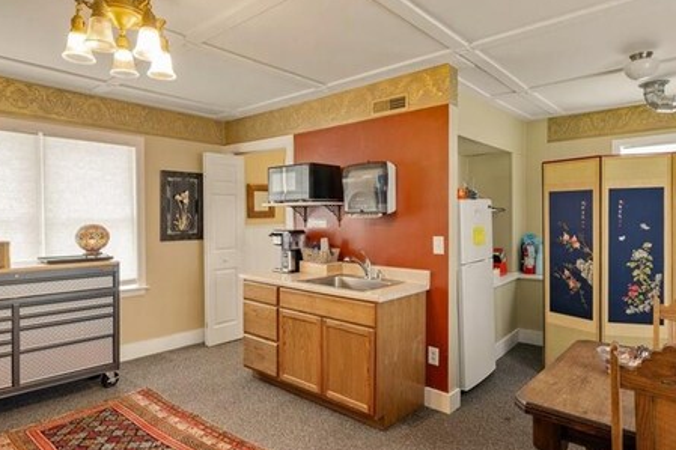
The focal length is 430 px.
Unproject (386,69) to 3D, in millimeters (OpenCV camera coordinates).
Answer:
(376, -1207, 3348)

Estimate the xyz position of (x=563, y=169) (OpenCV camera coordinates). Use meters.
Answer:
(1.98, -0.49, 3.78)

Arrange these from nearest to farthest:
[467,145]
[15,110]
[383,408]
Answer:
1. [383,408]
2. [15,110]
3. [467,145]

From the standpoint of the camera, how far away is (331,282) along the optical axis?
3875mm

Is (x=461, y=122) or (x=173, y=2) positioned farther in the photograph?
(x=461, y=122)

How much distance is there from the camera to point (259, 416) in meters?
3.24

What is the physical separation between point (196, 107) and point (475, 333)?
361cm

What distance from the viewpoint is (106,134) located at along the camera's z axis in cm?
430

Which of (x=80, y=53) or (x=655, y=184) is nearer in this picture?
(x=80, y=53)

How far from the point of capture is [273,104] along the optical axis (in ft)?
14.8

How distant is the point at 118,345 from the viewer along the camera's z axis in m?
3.88

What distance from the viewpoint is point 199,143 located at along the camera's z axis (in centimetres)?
510

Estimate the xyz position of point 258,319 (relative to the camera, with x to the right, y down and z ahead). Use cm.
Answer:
(-69, 82, 382)

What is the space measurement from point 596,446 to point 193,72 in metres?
3.49

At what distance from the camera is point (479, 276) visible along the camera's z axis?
12.4ft

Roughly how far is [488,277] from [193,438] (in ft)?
8.84

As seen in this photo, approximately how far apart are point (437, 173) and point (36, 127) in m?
3.51

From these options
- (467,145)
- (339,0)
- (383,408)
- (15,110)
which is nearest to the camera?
(339,0)

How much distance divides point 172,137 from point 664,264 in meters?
4.76

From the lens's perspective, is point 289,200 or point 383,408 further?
point 289,200

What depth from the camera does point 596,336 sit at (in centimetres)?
358

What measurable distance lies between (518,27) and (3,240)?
4.30 meters

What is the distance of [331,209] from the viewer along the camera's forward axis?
13.6 ft
